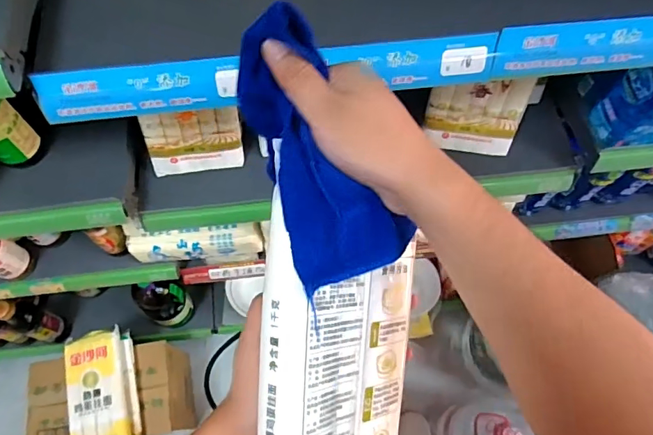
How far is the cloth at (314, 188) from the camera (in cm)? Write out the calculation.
Endpoints: (256, 18), (372, 271)
Actual span ≈ 16.8 cm
Apparent span = sqrt((372 - 256)^2 + (271 - 18)^2) = 278 px
Focal length ≈ 470 px
Depth = focal length * actual span / apparent span = 470 * 16.8 / 278 = 28.4 cm
